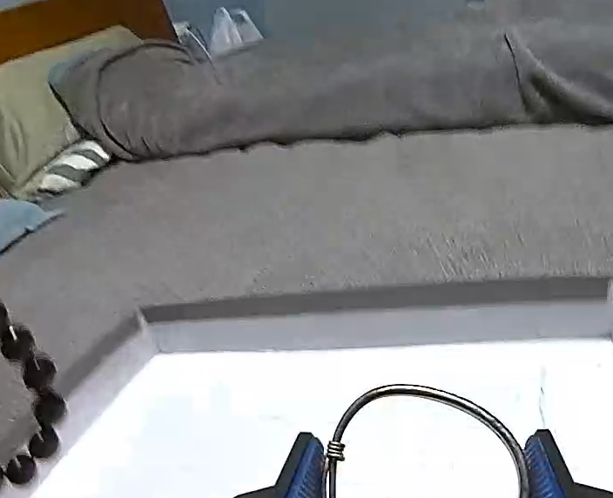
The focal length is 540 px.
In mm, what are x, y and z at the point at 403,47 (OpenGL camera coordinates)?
(139, 320, -795)

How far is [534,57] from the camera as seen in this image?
592 millimetres

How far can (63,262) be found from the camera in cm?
65.2

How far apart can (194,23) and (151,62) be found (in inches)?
35.41

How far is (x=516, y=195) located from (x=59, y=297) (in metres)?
0.467

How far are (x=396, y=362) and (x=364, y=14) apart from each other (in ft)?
7.452

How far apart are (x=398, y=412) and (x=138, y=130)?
1.031 metres

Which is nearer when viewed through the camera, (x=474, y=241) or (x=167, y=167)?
(x=474, y=241)

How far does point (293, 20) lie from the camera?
7.865ft

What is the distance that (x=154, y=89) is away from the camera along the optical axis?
117.8 centimetres

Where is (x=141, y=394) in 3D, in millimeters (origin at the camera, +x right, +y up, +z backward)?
(-105, -86, -313)

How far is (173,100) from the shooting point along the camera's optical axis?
1106 millimetres

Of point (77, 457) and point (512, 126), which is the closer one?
point (77, 457)

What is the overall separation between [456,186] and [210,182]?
398 millimetres

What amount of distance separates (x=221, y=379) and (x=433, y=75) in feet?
1.789

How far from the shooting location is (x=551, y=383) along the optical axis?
0.208 meters

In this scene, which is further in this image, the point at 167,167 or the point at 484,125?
the point at 167,167

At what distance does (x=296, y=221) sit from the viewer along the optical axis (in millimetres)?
515

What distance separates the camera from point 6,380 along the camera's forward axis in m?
0.402

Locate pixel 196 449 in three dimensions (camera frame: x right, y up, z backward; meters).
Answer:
(-0.058, -0.096, -0.250)

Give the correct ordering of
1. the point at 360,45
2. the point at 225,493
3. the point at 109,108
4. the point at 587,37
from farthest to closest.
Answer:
1. the point at 109,108
2. the point at 360,45
3. the point at 587,37
4. the point at 225,493

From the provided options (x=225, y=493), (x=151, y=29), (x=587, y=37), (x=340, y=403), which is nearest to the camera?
(x=225, y=493)

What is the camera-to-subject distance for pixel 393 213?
0.454 metres
